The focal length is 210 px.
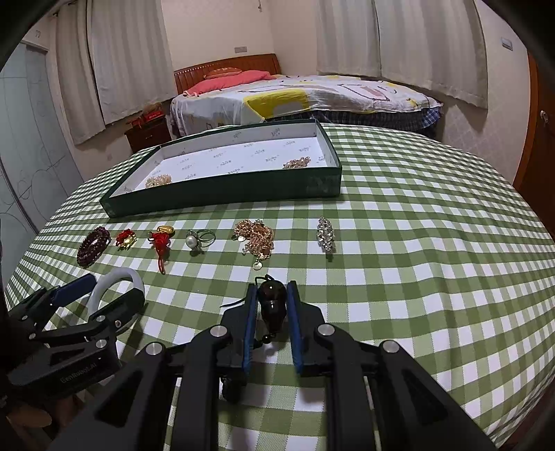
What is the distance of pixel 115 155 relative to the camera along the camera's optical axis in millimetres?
1900

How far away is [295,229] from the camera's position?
7.45 inches

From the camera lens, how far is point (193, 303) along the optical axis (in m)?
0.146

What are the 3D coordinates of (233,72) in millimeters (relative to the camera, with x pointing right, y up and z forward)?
(-404, 1766, 1741)

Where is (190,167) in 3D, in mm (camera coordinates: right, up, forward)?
(-139, 121, 334)

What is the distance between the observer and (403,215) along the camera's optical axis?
184 millimetres

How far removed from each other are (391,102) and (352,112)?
0.338m

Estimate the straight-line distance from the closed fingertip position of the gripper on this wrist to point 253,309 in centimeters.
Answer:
3.3

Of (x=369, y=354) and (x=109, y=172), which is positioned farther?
(x=109, y=172)

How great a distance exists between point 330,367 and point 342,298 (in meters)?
0.075

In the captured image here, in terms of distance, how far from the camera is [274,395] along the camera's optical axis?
9.2 centimetres

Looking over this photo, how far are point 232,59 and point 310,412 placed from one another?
2981 mm

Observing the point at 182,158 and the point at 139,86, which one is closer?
the point at 182,158

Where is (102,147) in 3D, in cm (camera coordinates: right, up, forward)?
(-198.3, 106.1, 173.6)

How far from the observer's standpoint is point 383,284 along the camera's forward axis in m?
0.135

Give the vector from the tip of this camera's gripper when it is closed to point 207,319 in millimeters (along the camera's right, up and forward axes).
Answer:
(-45, -20, 6)

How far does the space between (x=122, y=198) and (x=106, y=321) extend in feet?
0.646

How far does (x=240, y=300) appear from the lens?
143 millimetres

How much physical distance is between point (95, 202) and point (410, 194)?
54.6 cm

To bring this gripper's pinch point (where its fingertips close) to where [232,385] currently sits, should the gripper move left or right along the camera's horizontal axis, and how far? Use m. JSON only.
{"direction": "left", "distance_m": 0.021}

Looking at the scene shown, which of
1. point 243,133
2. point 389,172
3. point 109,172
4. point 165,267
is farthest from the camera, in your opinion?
point 109,172

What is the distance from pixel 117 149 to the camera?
73.55 inches

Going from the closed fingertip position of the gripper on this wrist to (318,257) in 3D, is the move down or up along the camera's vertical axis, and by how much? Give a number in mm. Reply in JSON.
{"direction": "up", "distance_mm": 21}

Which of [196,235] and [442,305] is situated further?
[196,235]

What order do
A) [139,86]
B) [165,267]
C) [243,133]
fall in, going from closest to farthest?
1. [165,267]
2. [243,133]
3. [139,86]

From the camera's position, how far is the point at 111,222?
0.253m

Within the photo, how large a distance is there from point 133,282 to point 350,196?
22.8 centimetres
